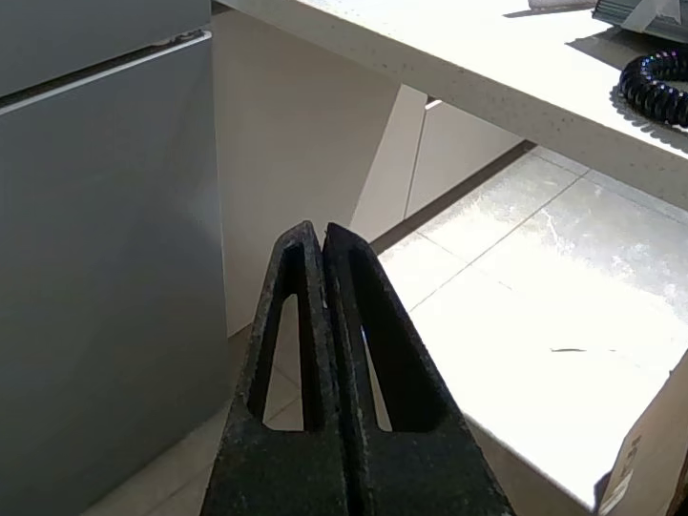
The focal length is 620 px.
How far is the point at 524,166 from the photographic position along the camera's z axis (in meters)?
1.900

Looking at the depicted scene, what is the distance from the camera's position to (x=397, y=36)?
58.1 centimetres

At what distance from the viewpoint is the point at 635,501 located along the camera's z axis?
936 mm

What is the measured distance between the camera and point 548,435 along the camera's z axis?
1250mm

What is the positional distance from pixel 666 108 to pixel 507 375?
929 millimetres

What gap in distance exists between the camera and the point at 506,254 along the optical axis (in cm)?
161.3

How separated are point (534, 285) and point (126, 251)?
1.073 metres

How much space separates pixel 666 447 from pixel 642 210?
3.376 feet

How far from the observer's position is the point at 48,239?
65.7 centimetres

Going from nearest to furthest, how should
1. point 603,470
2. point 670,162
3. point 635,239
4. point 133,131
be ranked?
point 670,162
point 133,131
point 603,470
point 635,239

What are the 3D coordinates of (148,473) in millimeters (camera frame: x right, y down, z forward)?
(-353, 387, 1067)

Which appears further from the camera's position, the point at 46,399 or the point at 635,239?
the point at 635,239

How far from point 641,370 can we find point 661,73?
39.39 inches

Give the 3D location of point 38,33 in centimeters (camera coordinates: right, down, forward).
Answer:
(-28.2, -20.8, 53.7)

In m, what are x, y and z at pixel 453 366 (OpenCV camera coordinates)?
(0.226, 0.230, 1.342)

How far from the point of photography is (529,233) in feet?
5.520

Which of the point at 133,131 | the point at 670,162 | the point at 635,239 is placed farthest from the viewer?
the point at 635,239

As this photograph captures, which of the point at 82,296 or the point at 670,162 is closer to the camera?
the point at 670,162

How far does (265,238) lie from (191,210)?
293 mm

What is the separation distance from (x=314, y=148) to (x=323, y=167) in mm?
62

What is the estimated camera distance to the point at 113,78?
0.621 metres

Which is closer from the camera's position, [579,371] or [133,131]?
[133,131]

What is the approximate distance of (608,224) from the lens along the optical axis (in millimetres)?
1745
